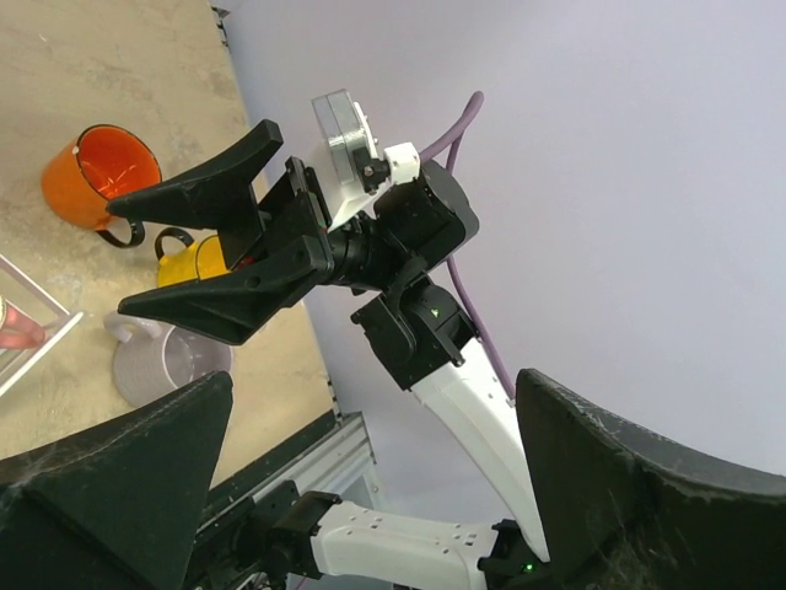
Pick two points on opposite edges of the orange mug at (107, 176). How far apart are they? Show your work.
Real span ≈ 11.2 cm
Edge pixels: (82, 226), (130, 133)
Span in the image = √((130 - 82)² + (226 - 133)²) = 105 px
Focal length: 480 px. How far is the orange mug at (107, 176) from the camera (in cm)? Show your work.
Distance = focal length × real span / span in the image = 480 × 11.2 / 105 = 51.2 cm
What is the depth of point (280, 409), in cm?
71.6
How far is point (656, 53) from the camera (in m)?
0.548
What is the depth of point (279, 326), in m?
0.750
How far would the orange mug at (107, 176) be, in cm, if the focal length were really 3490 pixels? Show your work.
Distance = focal length × real span / span in the image = 3490 × 11.2 / 105 = 372.3 cm
